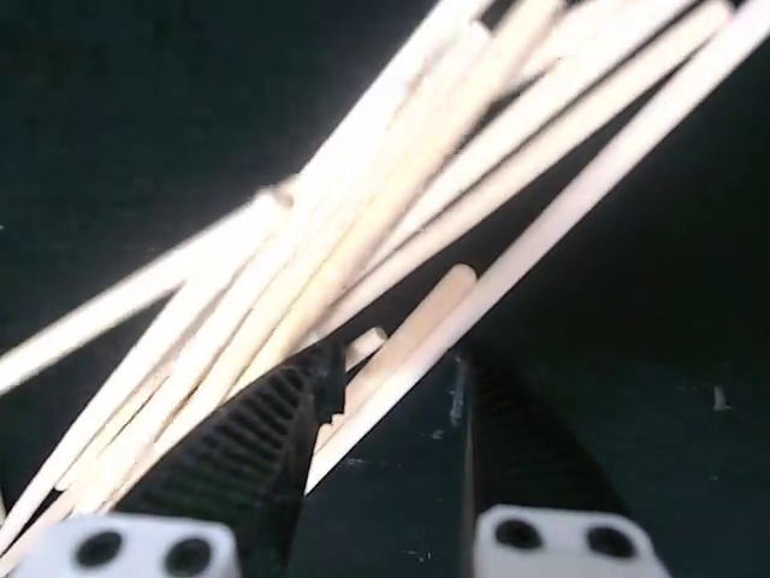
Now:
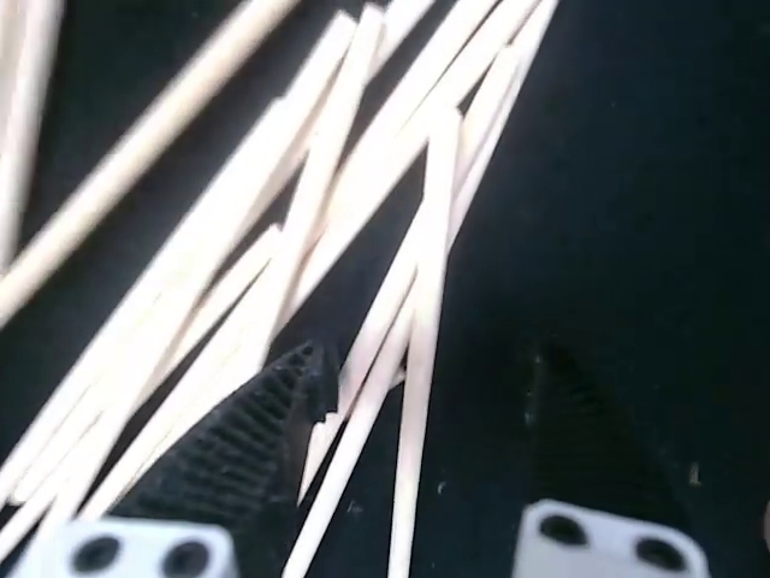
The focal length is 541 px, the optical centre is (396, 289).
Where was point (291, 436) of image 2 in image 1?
on the gripper
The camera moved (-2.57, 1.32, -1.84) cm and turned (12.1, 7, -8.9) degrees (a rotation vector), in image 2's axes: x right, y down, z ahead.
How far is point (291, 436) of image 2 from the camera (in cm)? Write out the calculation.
Same point in image 1: it moves with the camera, so can't triangulate
Depth ~ 10.3 cm
